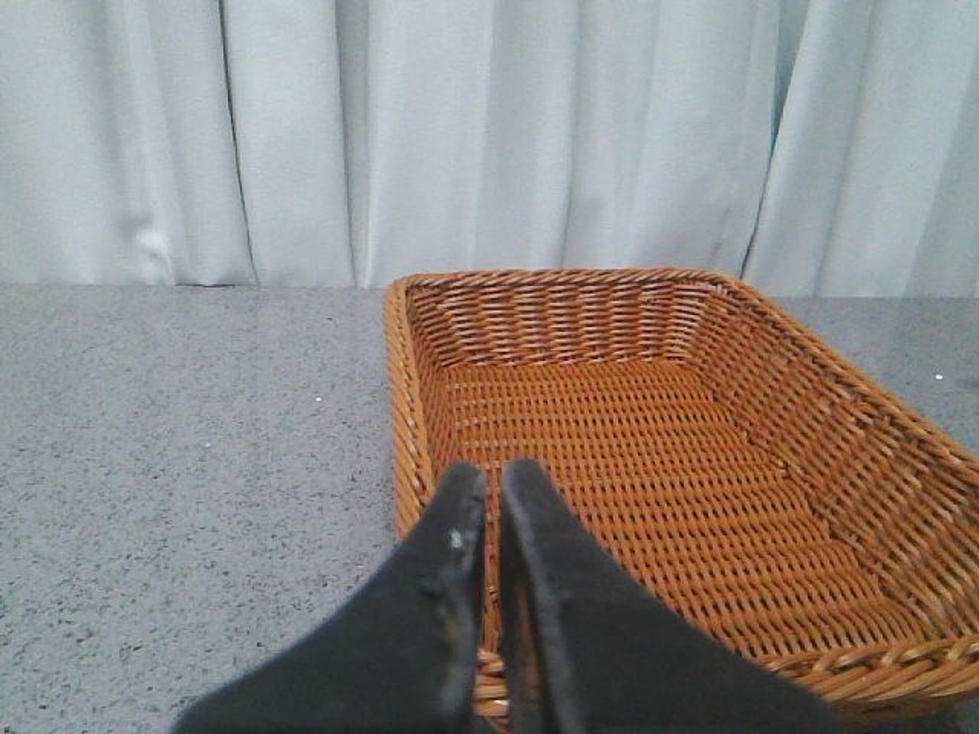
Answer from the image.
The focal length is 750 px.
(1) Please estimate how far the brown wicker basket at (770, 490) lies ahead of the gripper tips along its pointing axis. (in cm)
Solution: 23 centimetres.
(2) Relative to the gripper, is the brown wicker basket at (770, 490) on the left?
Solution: Nope.
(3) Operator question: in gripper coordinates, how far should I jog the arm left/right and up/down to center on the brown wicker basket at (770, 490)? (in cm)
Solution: 15 centimetres right, then 14 centimetres down.
